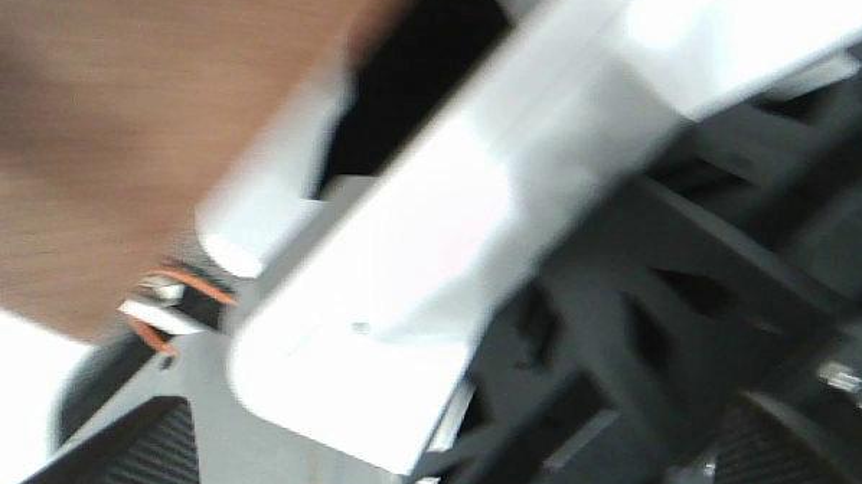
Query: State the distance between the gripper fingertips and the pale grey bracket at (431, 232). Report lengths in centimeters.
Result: 32.7 cm.
